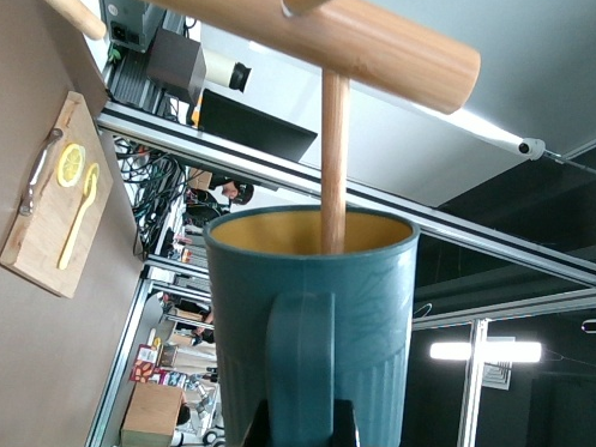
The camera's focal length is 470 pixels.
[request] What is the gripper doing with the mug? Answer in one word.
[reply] Hanging
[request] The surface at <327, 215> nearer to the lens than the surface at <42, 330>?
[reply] Yes
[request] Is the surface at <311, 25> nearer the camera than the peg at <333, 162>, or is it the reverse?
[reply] The surface at <311, 25>
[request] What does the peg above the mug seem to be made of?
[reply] It seems to be made of wood.
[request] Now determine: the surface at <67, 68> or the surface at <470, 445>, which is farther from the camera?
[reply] The surface at <470, 445>
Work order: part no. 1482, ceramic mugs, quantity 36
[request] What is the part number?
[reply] The part number is 1482.
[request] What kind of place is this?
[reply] It looks like an indoor lab or workshop with metal frames, cables and equipment.
